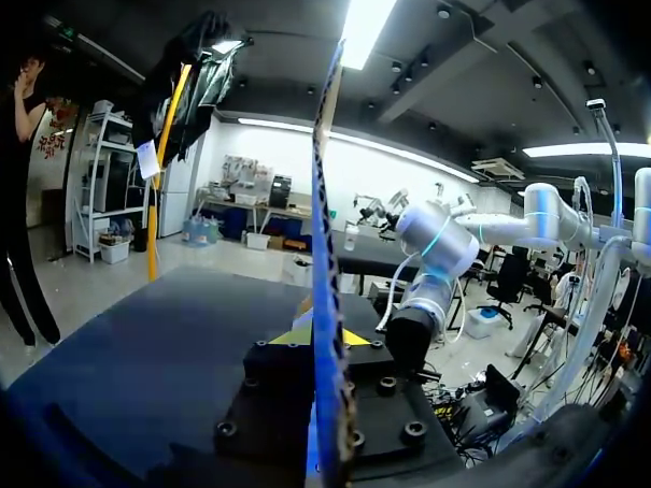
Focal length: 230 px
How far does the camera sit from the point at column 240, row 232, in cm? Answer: 429.1 cm
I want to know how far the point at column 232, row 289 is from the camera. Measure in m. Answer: 0.625 m
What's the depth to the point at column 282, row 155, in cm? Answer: 467.6 cm
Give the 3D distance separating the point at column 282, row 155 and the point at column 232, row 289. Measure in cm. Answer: 460.7 cm
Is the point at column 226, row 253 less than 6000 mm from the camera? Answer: yes
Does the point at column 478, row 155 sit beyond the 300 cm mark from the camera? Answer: yes
